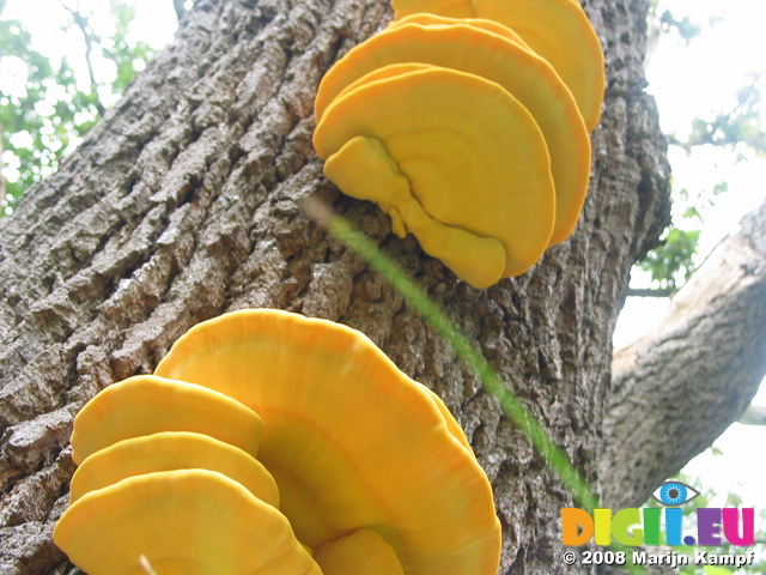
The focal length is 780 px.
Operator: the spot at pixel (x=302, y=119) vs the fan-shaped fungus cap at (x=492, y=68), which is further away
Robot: the spot at pixel (x=302, y=119)
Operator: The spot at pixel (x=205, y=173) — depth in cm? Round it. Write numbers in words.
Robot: sixty-nine centimetres
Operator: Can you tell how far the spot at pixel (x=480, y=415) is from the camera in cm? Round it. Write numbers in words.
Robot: sixty-five centimetres
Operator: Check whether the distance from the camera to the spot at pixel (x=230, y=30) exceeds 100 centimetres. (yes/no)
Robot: no
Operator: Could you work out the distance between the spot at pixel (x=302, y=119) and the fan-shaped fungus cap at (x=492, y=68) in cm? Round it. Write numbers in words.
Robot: twenty-two centimetres
